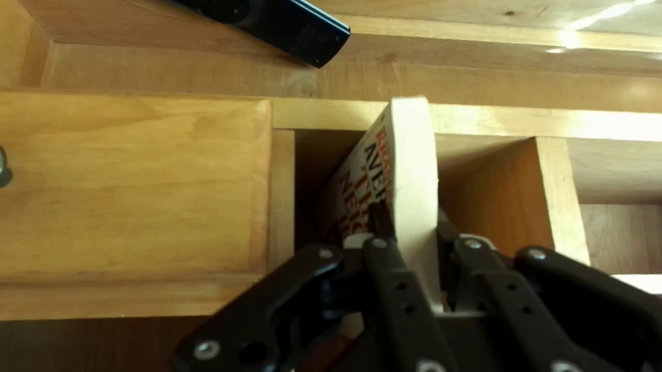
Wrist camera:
(1) Find the depth of the surface at <366, 84>.
Solution: 0.365 m
(2) Depth of the surface at <195, 39> from the viewer?
Solution: 0.336 m
(3) Which sits in front relative to the camera, the surface at <395, 227> or the surface at <543, 324>?
Solution: The surface at <543, 324>
(4) So how far away from us is the surface at <179, 208> in this picture?
Solution: 0.153 m
(5) Quick one: depth of the surface at <242, 258>?
Solution: 0.150 m
